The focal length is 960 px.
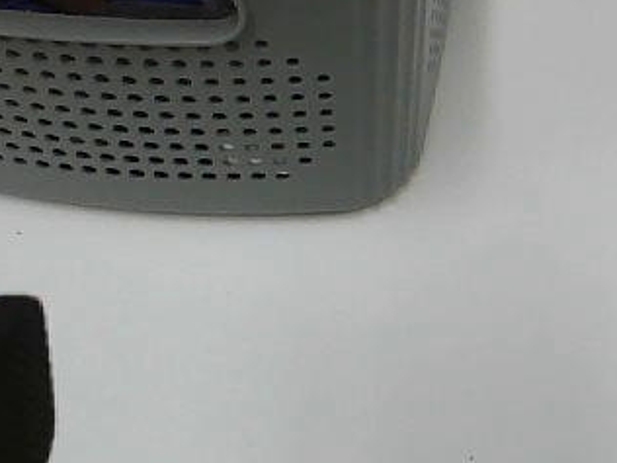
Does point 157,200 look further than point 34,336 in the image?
Yes

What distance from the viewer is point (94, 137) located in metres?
0.397

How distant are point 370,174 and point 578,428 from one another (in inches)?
5.16

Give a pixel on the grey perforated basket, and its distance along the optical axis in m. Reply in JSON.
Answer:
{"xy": [172, 102], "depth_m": 0.369}

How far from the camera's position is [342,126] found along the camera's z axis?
381 millimetres

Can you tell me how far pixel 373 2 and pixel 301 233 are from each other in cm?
14.0

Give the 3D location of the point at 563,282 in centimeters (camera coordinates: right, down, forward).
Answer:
(10.9, 2.2, 41.3)

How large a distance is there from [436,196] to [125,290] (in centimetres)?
14.4

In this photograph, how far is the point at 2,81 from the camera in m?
0.372

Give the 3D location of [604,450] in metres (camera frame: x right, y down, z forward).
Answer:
(0.112, 0.082, 0.373)

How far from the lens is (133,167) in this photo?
411mm

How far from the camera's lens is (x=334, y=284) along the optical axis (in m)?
0.421

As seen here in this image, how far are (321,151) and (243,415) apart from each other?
0.354 ft

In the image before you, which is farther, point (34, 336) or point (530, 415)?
point (530, 415)

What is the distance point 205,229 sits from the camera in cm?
44.3

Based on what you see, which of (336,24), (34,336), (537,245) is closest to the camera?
(34,336)

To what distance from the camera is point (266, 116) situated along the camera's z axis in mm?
374

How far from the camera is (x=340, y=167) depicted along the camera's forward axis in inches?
15.95
